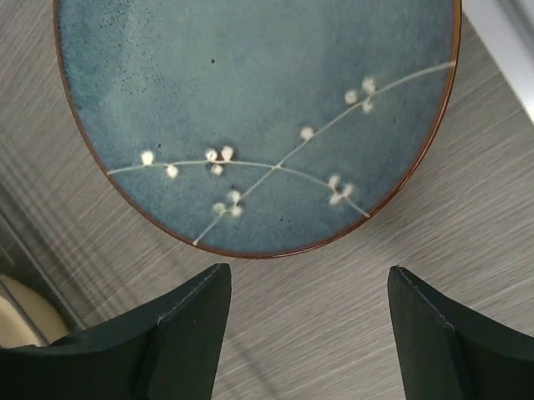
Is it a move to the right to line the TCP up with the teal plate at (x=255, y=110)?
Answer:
No.
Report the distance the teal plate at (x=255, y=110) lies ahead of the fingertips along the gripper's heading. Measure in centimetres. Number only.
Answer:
9.9
